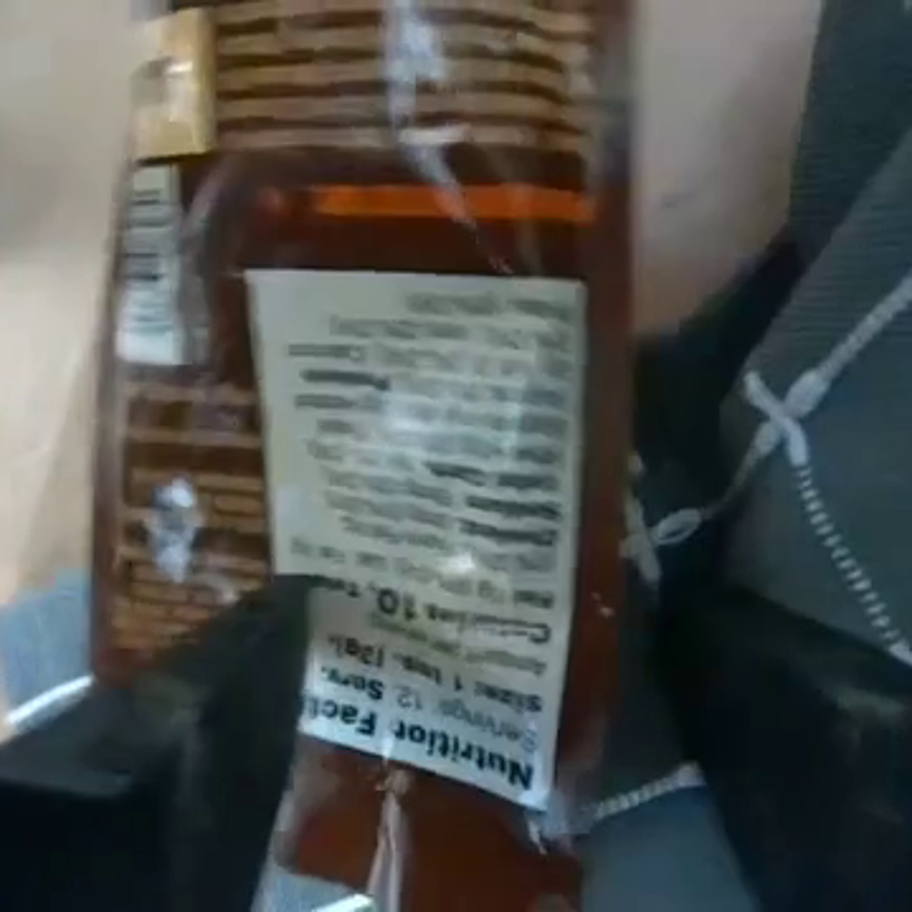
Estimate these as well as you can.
finger alignment to the white label (m; positive means left and up):
+0.009, +0.019
the bottle side-to-side offset (m; positive means left):
+0.013
tool-frame up/down offset to the bottle (m; positive means up):
+0.031
the bottle distance from lens (m):
0.100
